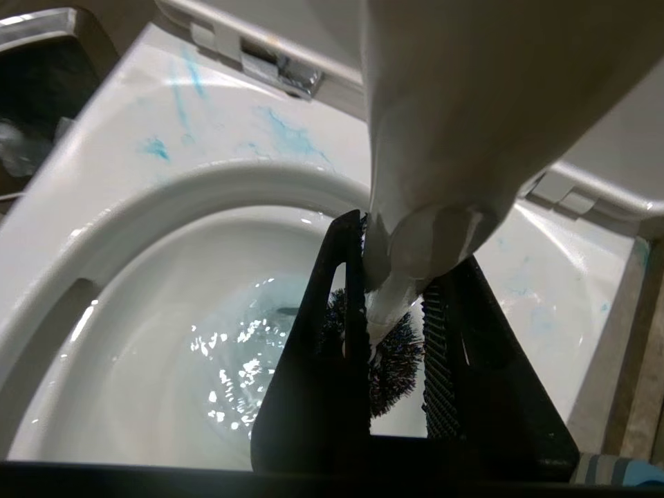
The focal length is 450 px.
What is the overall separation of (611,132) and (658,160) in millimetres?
32

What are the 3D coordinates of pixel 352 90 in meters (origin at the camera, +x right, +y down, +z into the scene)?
(0.014, -0.112, 0.312)

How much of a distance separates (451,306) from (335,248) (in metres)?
0.03

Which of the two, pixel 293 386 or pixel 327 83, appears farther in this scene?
pixel 327 83

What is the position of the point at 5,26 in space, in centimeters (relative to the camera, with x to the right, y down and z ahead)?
(-35.8, -24.4, 49.7)

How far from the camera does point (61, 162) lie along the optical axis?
31.4 centimetres

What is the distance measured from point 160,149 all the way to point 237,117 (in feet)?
0.19

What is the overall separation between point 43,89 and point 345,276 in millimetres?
608

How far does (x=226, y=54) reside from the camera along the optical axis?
0.33m

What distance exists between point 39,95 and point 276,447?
25.06 inches

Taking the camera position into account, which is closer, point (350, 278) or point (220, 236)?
point (350, 278)

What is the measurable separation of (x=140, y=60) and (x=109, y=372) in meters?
0.25

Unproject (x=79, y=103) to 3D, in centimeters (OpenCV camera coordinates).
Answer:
(-33.3, -19.3, 59.7)

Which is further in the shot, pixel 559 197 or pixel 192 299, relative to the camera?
pixel 192 299

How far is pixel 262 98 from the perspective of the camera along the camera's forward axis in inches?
13.20

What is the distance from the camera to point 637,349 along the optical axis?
2.238 feet

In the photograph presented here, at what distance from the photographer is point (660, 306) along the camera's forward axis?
0.69 meters

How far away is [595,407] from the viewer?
2.228 feet

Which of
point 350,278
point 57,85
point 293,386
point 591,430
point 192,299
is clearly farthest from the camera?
point 591,430

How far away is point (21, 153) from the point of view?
48.1cm

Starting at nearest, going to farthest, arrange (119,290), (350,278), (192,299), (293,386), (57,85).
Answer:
(293,386)
(350,278)
(119,290)
(192,299)
(57,85)

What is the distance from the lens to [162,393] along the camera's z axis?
397mm

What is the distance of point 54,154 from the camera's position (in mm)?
316
